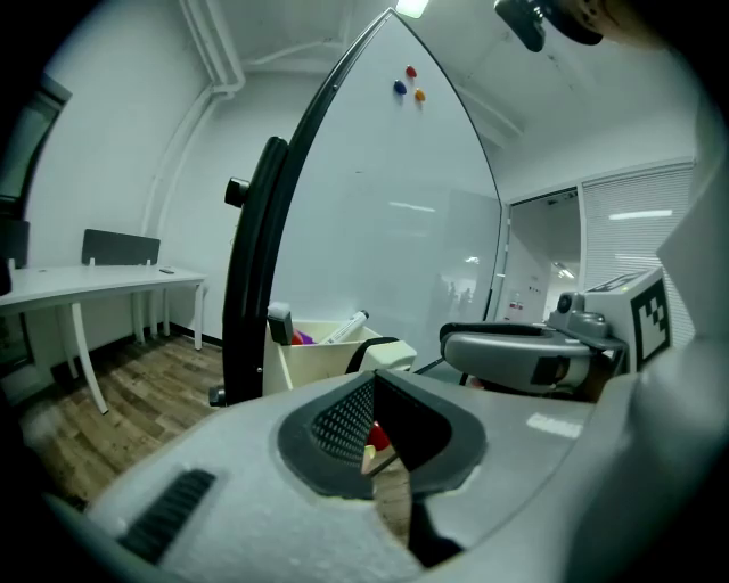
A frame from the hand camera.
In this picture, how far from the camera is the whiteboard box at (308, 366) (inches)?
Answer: 5.2 in
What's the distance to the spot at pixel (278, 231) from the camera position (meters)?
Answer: 0.143 m
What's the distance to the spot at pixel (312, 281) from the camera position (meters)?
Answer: 0.179 m
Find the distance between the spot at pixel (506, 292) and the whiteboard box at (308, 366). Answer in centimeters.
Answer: 266.4 cm
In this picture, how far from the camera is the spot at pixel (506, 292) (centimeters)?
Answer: 198.2 cm
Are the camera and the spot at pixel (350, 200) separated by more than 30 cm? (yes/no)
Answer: no
